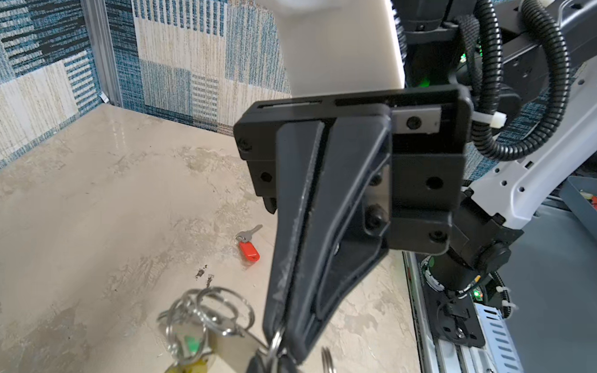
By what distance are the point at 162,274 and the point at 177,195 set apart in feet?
0.522

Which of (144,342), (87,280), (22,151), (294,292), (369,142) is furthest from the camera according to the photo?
(22,151)

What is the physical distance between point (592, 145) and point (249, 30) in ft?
1.841

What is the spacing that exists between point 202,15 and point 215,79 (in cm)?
12.3

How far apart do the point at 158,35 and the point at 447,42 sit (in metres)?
0.653

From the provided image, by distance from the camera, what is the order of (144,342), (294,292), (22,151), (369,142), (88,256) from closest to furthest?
1. (294,292)
2. (369,142)
3. (144,342)
4. (88,256)
5. (22,151)

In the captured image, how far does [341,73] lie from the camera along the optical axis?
5.36 inches

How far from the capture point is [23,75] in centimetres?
51.3

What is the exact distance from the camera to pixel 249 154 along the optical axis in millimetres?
151

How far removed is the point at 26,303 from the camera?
0.328 m

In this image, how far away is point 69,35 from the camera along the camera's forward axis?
596 mm

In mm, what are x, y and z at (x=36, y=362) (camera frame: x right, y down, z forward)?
(-281, 177, 289)

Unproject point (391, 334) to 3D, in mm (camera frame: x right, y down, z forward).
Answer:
(123, 188, 414)

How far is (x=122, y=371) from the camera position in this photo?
303 millimetres

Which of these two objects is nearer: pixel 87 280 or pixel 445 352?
pixel 87 280

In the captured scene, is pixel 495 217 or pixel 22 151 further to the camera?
pixel 22 151

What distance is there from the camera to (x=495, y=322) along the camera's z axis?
1.536ft

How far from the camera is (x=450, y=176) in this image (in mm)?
137

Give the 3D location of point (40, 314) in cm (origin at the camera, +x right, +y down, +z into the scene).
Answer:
(-30.7, 14.3, 32.3)

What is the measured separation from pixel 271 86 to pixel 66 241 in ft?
1.603

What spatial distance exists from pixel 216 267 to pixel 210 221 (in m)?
0.090

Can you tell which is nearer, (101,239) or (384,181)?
(384,181)

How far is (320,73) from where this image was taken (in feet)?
0.454
